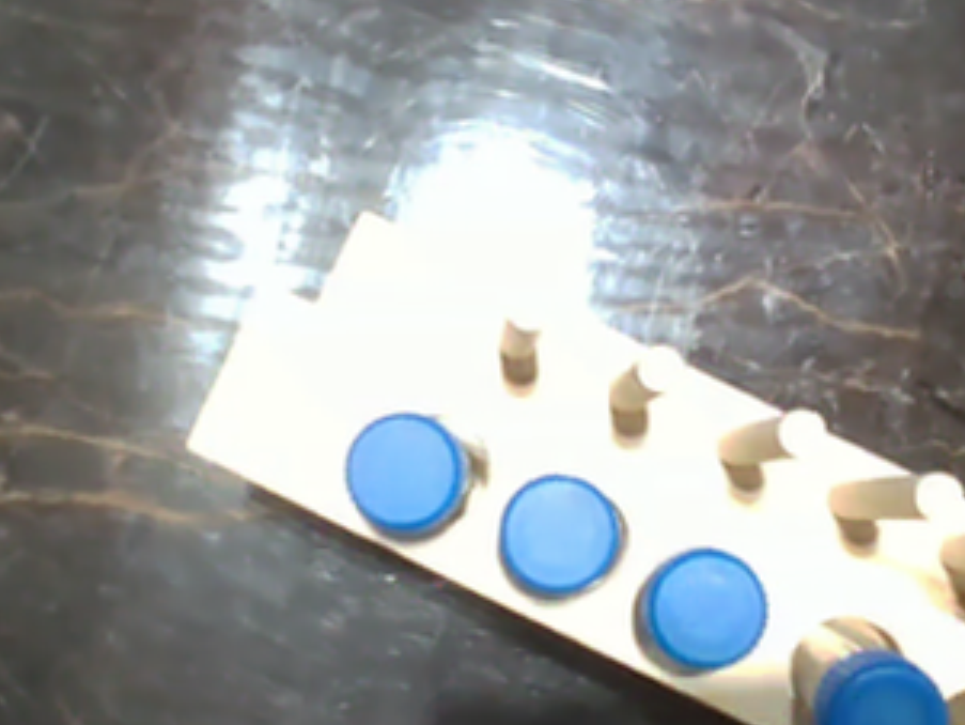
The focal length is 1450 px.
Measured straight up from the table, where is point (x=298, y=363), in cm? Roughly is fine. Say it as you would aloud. Eight centimetres.
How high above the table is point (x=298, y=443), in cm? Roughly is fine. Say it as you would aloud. Eight centimetres.
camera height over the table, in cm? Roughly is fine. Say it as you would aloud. Thirty-five centimetres.
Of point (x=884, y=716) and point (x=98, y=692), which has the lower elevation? Point (x=98, y=692).
